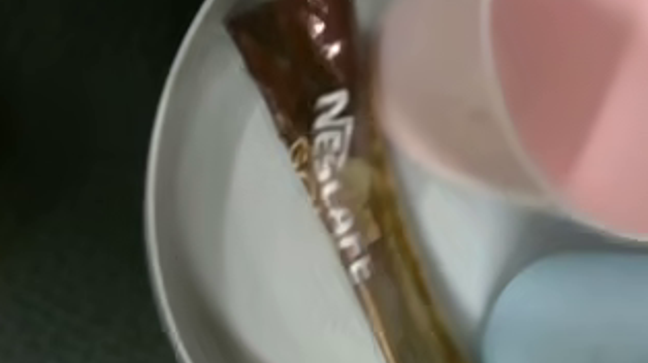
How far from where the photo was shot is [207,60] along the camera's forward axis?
6.76 inches

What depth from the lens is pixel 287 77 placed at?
16.8 centimetres

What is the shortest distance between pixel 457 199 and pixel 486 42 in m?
0.103

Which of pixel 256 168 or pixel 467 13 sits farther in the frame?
pixel 256 168

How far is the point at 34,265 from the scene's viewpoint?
0.175 m

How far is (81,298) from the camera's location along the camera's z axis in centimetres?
17.9

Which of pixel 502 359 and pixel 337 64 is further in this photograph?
pixel 502 359

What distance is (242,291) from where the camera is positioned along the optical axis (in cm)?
18.9

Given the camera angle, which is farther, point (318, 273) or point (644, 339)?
point (318, 273)

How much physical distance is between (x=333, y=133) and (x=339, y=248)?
0.029 meters

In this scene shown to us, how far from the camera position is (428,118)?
0.150 m

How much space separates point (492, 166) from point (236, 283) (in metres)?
0.088

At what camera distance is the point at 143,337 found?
184mm

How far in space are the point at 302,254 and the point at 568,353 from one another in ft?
0.252

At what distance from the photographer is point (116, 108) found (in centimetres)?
18.0

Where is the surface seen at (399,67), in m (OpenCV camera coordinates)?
(0.018, -0.027, 0.161)

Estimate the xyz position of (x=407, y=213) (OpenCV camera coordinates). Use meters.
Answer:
(0.025, 0.010, 0.203)

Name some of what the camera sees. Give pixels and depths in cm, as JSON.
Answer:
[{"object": "smooth plate", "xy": [246, 316], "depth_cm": 19.0}]
